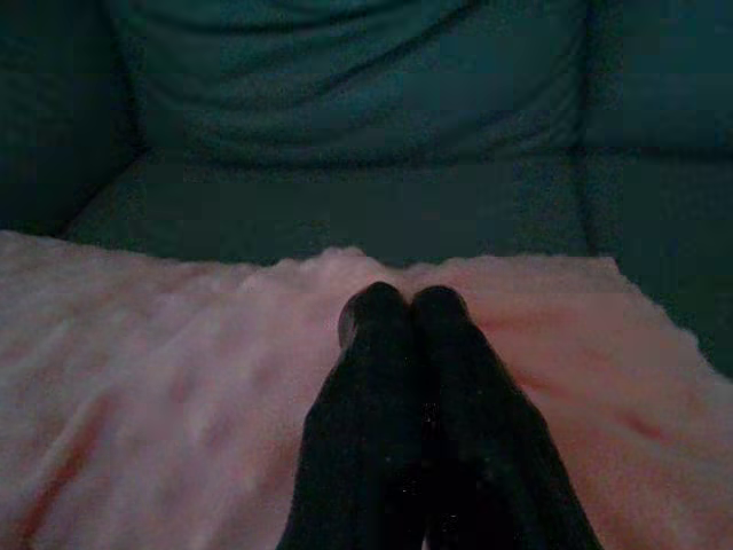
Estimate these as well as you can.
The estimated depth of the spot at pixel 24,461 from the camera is 10.6 cm.
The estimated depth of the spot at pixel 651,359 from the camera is 11.4 cm.
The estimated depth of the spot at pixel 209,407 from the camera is 10.9 cm.
